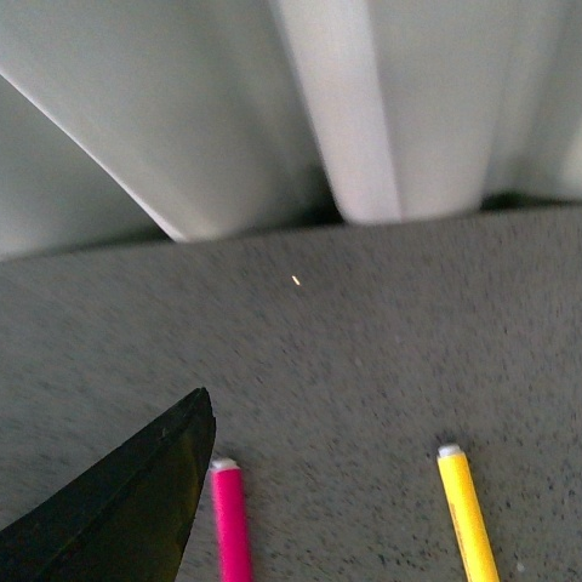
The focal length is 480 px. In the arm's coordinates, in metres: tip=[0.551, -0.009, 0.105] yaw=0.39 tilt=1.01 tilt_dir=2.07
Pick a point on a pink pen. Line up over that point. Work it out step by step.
Pink pen: at (232, 521)
Where the gripper would land: (433, 493)
Offset right in the picture ≈ -0.111 m
Offset up in the picture ≈ -0.016 m
Picture right, in the arm's axes = (cos(yaw), sin(yaw)) = (cos(0.39), sin(0.39)) = (0.925, 0.380)
Picture up, in the arm's axes = (-sin(yaw), cos(yaw)) = (-0.380, 0.925)
Move = offset right × picture right + offset up × picture up = -0.111 × (0.925, 0.380) + (-0.016) × (-0.380, 0.925) = (-0.097, -0.057) m
Goal = tip + move = (0.551, -0.009) + (-0.097, -0.057) = (0.454, -0.066) m
Length of the move = √((-0.097)² + (-0.057)²) = 0.113 m
Lined up before moving (within 0.02 m)? 0.113 ≥ 0.02, so no
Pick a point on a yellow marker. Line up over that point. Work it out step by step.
Yellow marker: at (464, 517)
Where the gripper would land: (433, 493)
Offset right in the picture ≈ 0.016 m
Offset up in the picture ≈ -0.013 m
Picture right, in the arm's axes = (cos(yaw), sin(yaw)) = (cos(0.39), sin(0.39)) = (0.925, 0.380)
Picture up, in the arm's axes = (-sin(yaw), cos(yaw)) = (-0.380, 0.925)
Move = offset right × picture right + offset up × picture up = 0.016 × (0.925, 0.380) + (-0.013) × (-0.380, 0.925) = (0.020, -0.006) m
Goal = tip + move = (0.551, -0.009) + (0.020, -0.006) = (0.571, -0.015) m
Length of the move = √(0.020² + (-0.006)²) = 0.021 m
Lined up before moving (within 0.02 m)? 0.021 ≥ 0.02, so no
